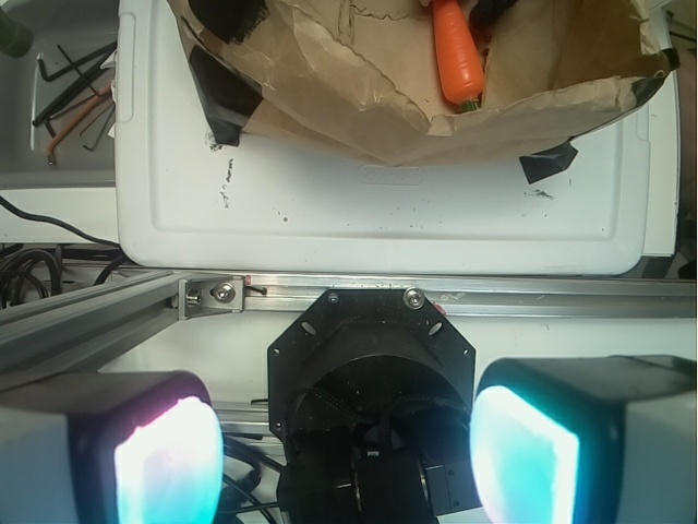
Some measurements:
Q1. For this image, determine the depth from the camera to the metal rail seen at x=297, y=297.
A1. 28.7 centimetres

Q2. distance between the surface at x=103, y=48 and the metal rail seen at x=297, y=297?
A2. 28.2 centimetres

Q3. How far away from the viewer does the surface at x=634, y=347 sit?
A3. 28.8 centimetres

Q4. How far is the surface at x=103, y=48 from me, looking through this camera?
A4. 29.9 centimetres

